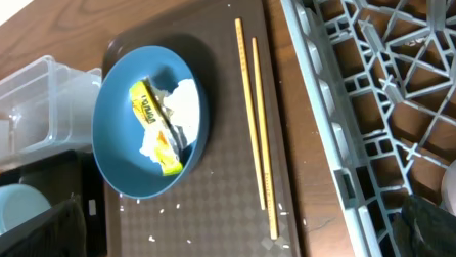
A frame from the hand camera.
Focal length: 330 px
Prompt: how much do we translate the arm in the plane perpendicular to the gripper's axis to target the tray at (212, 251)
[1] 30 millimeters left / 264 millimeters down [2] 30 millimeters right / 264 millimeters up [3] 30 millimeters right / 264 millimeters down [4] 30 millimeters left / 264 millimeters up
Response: [1] 30 millimeters left / 264 millimeters down

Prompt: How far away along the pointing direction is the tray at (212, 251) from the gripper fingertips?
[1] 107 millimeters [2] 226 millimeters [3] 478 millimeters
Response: [2] 226 millimeters

